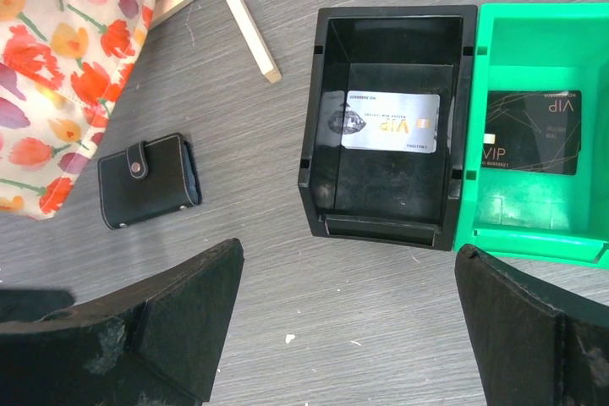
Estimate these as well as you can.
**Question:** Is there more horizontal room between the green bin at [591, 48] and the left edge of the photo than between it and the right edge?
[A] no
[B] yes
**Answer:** B

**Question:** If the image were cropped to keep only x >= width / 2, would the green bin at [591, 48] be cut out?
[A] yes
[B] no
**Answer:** B

